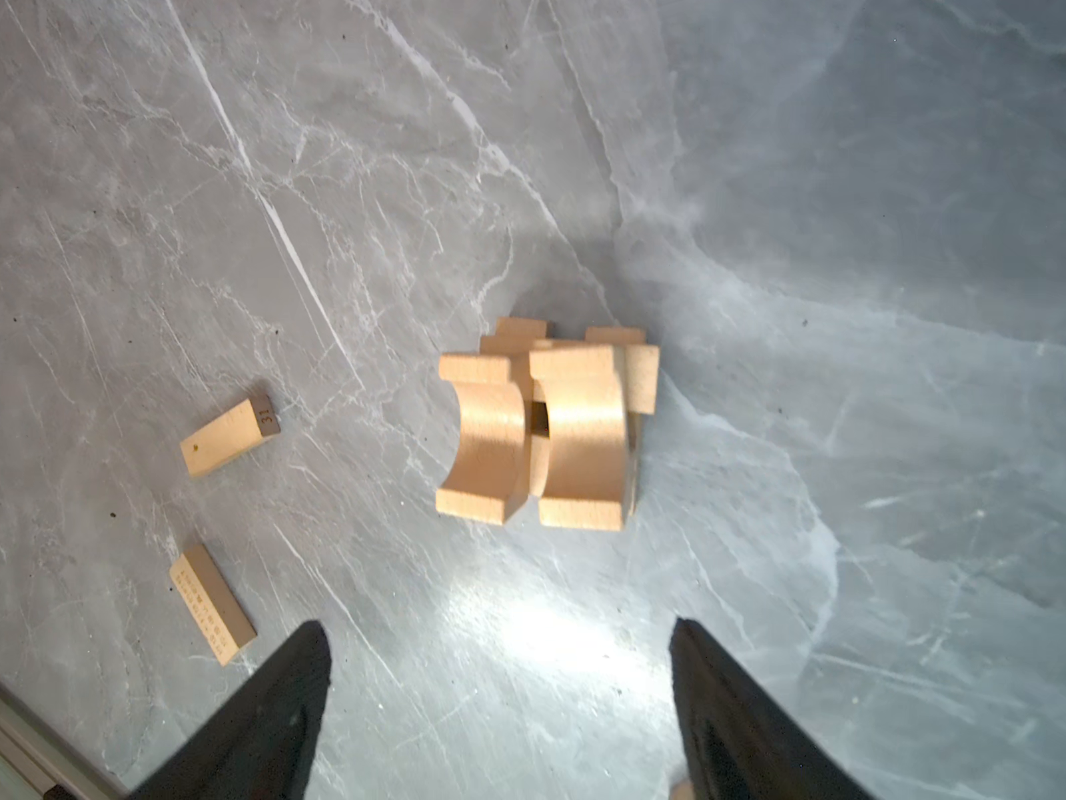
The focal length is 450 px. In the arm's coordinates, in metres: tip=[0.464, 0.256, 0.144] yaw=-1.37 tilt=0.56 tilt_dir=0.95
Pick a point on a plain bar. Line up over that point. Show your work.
Plain bar: pixel (230, 437)
Going straight down, the gripper lands at: (570, 529)
Error right in the picture ≈ -0.228 m
Error up in the picture ≈ 0.009 m
Picture right, in the arm's axes = (cos(yaw), sin(yaw)) = (cos(-1.37), sin(-1.37)) = (0.199, -0.980)
Picture up, in the arm's axes = (-sin(yaw), cos(yaw)) = (0.980, 0.199)
Move = error right × picture right + error up × picture up = -0.228 × (0.199, -0.980) + 0.009 × (0.980, 0.199) = (-0.037, 0.225) m
New position = tip + move = (0.464, 0.256) + (-0.037, 0.225) = (0.427, 0.481) m
Distance to move = √((-0.037)² + 0.225²) = 0.228 m
Already lined up (within 0.02 m)? 0.228 ≥ 0.02, so no
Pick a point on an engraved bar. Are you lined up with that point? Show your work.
Engraved bar: pixel (212, 614)
Going straight down, the gripper lands at: (570, 529)
Error right in the picture ≈ -0.256 m
Error up in the picture ≈ -0.106 m
Picture right, in the arm's axes = (cos(yaw), sin(yaw)) = (cos(-1.37), sin(-1.37)) = (0.199, -0.980)
Picture up, in the arm's axes = (-sin(yaw), cos(yaw)) = (0.980, 0.199)
Move = error right × picture right + error up × picture up = -0.256 × (0.199, -0.980) + (-0.106) × (0.980, 0.199) = (-0.155, 0.230) m
New position = tip + move = (0.464, 0.256) + (-0.155, 0.230) = (0.309, 0.486) m
Distance to move = √((-0.155)² + 0.230²) = 0.277 m
Lined up (within 0.02 m)? 0.277 ≥ 0.02, so no
